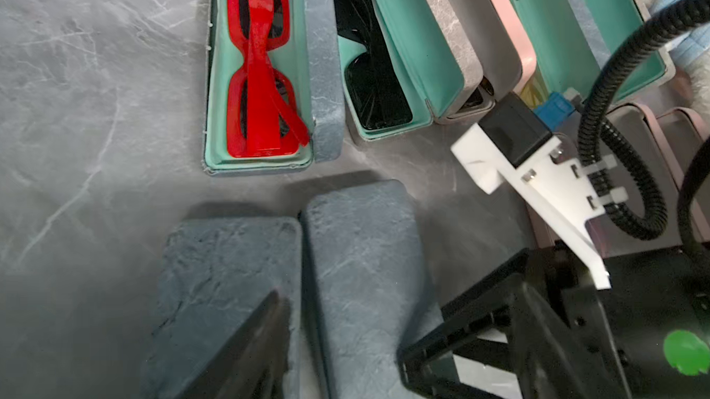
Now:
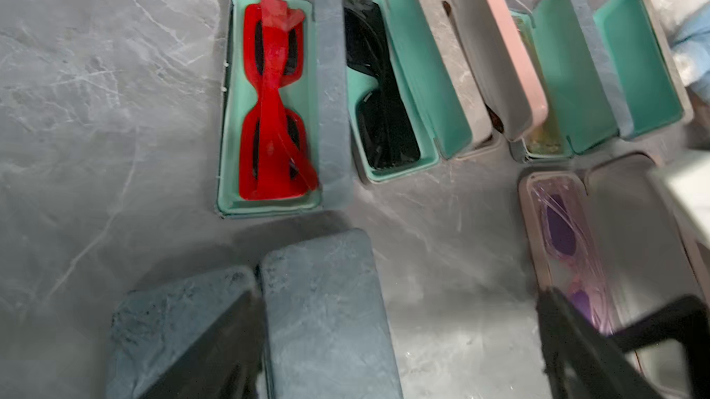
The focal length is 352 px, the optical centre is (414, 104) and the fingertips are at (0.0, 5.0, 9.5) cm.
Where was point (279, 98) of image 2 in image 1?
[267, 60]
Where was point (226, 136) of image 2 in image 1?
[212, 95]
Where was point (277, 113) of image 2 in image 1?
[265, 73]
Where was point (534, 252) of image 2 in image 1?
[531, 211]
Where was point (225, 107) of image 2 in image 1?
[211, 66]
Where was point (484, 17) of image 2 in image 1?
out of view
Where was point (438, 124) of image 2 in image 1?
[428, 84]
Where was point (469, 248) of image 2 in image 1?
[466, 207]
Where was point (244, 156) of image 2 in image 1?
[232, 114]
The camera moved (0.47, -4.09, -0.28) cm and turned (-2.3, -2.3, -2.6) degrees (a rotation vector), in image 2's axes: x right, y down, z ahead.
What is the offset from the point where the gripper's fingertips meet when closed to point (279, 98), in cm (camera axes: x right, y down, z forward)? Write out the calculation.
In image 1: (267, 60)
Lens distortion: small
Corrected for the turn = (267, 60) rotated by (2.3, 2.3, 2.6) degrees = (285, 40)
Parallax in y = 40 - 98 = -58 px
Pixels from centre = 40 - 104 = -64 px
Depth = (focal length · move down - pixels from centre · move ahead) / parallax = (352 · (-4.09) - (-64) · (-0.28)) / (-58) = (-1439.68 - 17.92) / (-58) = -1457.6 / (-58) = 25.1 cm
Right of the camera = (x - centre x) · depth / focal length = (279 - 414) · 25.1 / 352 = -9.6 cm
Down from the camera = (y - centre y) · depth / focal length = (98 - 104) · 25.1 / 352 = -0.4 cm
From the fingertips = (right, down, depth) - fingertips = (-9.6, -0.4, 25.1) - (0.0, 5.0, 9.5) = (-9.6, -5.4, 15.6) cm
Is that point where the fingertips would close? no
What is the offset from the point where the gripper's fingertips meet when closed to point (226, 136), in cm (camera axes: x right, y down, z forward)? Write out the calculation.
In image 1: (212, 95)
Lens distortion: small
Corrected for the turn = (212, 95) rotated by (2.3, 2.3, 2.6) degrees = (231, 73)
Parallax in y = 73 - 136 = -63 px
Pixels from centre = 73 - 104 = -31 px
Depth = (focal length · move down - pixels from centre · move ahead) / parallax = (352 · (-4.09) - (-31) · (-0.28)) / (-63) = (-1439.68 - 8.68) / (-63) = -1448.36 / (-63) = 23.0 cm
Right of the camera = (x - centre x) · depth / focal length = (226 - 414) · 23.0 / 352 = -12.3 cm
Down from the camera = (y - centre y) · depth / focal length = (136 - 104) · 23.0 / 352 = 2.1 cm
From the fingertips = (right, down, depth) - fingertips = (-12.3, 2.1, 23.0) - (0.0, 5.0, 9.5) = (-12.3, -2.9, 13.5) cm
Is that point where the fingertips would close? no
